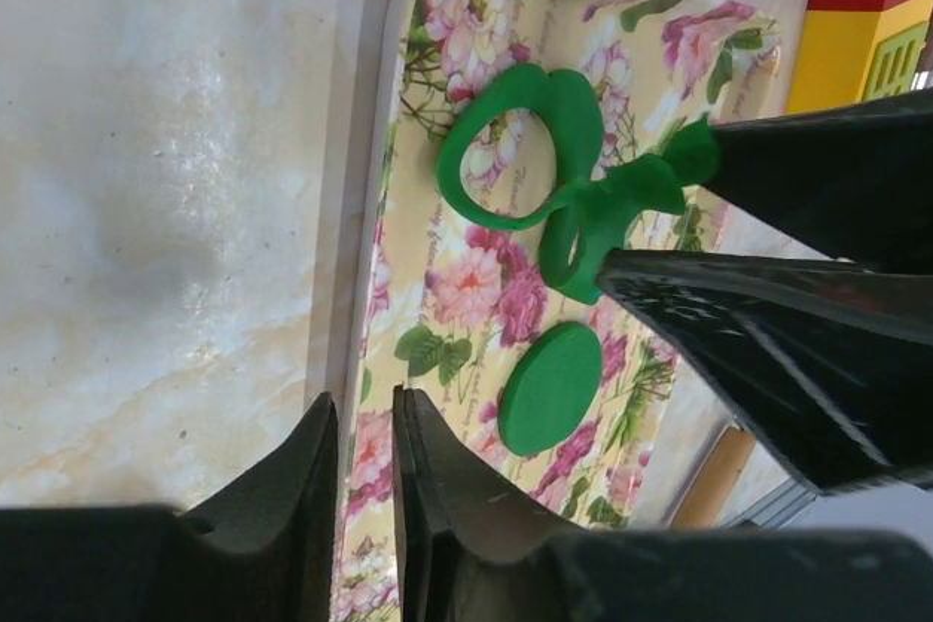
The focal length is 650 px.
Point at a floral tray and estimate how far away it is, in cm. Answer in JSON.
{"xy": [671, 46], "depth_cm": 24.9}
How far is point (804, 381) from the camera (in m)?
0.15
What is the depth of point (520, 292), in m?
0.25
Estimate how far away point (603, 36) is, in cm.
22.2
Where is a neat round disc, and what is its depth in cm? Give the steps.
Position in the image: (554, 381)
Endpoints: (514, 451), (587, 326)
Size in the image = √((587 − 514)² + (451 − 326)²) = 145 px
True size ≈ 6.2 cm
Distance = focal length × true size ÷ size in the image = 650 × 6.2 ÷ 145 = 27.8 cm
